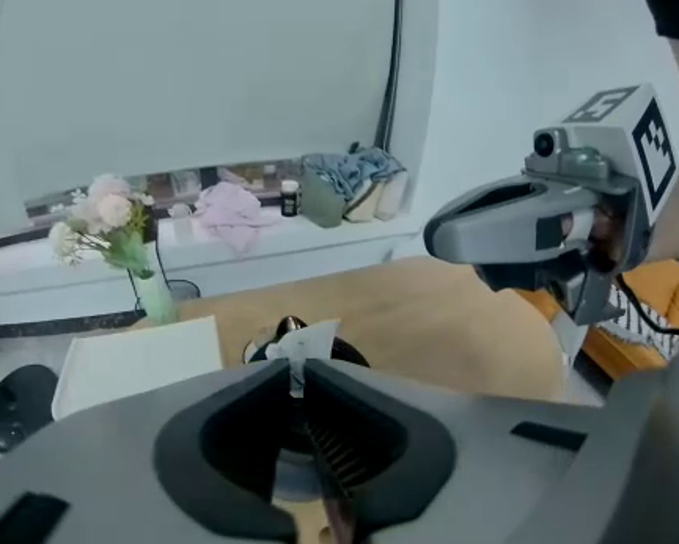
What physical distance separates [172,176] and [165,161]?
8.7cm

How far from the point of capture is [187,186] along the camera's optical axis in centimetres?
78.8

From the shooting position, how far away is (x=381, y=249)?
3.847 ft

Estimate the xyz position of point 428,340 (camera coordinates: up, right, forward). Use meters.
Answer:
(-0.132, 0.172, 0.454)

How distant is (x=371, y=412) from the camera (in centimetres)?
7.7

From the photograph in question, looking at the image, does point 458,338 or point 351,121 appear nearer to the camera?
point 458,338

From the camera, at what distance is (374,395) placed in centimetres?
8.3

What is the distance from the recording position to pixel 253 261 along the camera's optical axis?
869 millimetres

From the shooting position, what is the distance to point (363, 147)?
1.090 meters

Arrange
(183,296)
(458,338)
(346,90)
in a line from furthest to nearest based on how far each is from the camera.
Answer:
(346,90)
(183,296)
(458,338)

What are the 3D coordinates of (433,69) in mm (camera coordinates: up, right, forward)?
(812, 425, 775)

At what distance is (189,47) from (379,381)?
1.004 m

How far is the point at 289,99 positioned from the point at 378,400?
1021 millimetres

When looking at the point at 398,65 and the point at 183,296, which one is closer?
the point at 183,296

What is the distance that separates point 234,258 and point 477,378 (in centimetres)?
79.8

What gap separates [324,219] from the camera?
94.8cm

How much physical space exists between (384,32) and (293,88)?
1.779ft

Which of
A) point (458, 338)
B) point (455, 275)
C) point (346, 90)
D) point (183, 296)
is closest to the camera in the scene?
point (458, 338)

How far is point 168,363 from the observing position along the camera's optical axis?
0.829 feet

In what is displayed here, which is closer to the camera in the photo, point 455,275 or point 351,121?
point 455,275

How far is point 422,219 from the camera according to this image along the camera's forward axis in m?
1.201

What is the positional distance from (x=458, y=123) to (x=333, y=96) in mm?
607

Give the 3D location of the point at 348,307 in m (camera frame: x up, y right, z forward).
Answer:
(-0.074, 0.019, 0.503)
